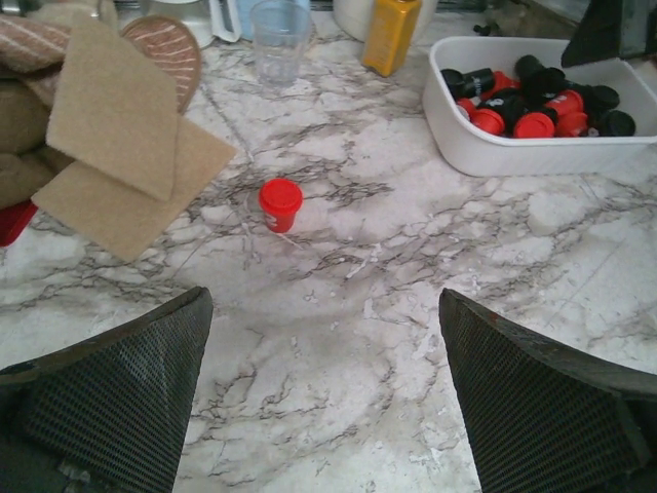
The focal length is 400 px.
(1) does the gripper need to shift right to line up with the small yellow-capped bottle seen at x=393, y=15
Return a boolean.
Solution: True
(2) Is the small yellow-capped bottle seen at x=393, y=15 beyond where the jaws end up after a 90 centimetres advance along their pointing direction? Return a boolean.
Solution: False
